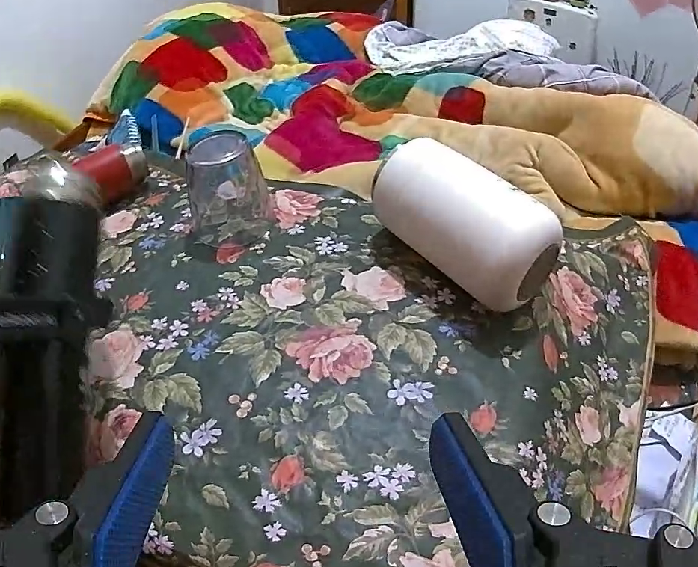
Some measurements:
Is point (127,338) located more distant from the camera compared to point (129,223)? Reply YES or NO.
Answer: NO
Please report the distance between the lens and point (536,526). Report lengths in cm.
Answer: 7.0
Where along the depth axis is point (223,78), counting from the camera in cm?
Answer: 81.7
